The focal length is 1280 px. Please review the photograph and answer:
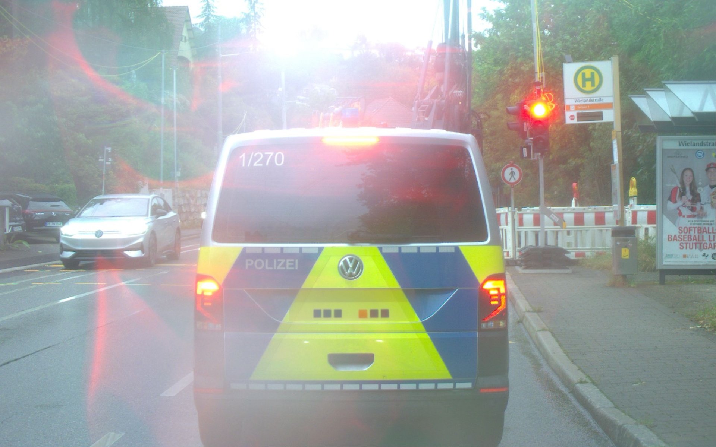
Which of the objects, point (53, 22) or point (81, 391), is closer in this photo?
point (81, 391)

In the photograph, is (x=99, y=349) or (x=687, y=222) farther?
(x=687, y=222)

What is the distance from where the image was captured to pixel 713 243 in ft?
62.3

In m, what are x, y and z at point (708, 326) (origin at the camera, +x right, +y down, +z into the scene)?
(3.79, 1.15, 13.71)

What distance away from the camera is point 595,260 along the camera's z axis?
2369 cm

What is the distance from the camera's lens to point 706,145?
62.0 ft

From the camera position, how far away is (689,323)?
1413 centimetres

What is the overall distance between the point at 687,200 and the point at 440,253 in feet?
42.0

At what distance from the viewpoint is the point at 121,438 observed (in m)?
8.15

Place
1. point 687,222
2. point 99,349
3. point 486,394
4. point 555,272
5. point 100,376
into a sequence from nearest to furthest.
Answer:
point 486,394, point 100,376, point 99,349, point 687,222, point 555,272

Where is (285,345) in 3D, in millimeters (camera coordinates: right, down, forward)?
(-383, 686, 6976)

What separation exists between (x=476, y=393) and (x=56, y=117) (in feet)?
81.5

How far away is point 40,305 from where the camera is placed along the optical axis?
17.2 metres

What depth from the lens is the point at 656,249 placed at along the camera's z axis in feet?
74.0

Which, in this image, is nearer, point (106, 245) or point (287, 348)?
point (287, 348)

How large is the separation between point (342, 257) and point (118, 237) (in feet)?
64.7

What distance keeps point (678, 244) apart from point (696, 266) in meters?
0.41

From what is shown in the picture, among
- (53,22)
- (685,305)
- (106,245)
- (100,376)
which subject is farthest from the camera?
(53,22)

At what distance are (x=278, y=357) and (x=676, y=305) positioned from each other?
10070 millimetres

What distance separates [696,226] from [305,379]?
1317cm

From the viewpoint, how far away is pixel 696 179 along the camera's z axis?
19.0 metres

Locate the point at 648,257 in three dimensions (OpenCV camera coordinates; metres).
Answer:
(5.13, 0.67, 22.38)

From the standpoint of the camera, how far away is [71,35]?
48667 mm
